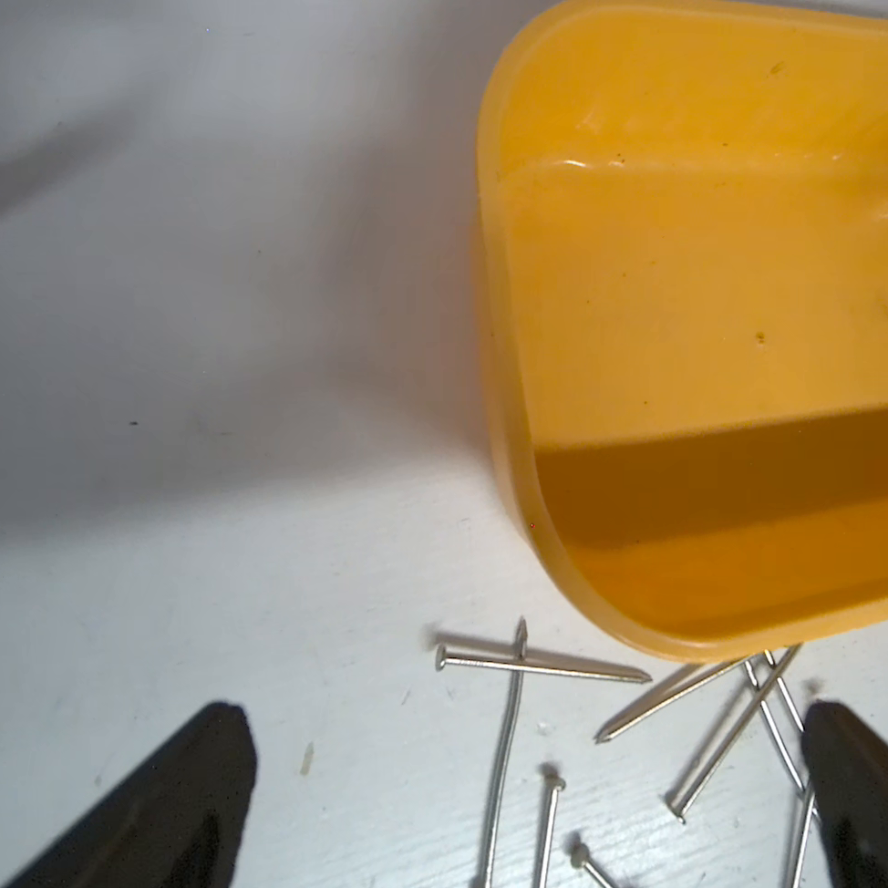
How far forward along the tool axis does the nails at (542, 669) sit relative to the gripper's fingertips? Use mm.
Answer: About 72 millimetres.
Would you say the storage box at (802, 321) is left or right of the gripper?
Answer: Right!
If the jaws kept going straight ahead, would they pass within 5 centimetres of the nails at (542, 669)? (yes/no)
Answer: no
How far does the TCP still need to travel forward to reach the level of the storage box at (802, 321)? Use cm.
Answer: Something like 16.7 centimetres.
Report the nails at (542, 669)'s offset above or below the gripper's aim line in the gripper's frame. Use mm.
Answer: Go 75 millimetres down.
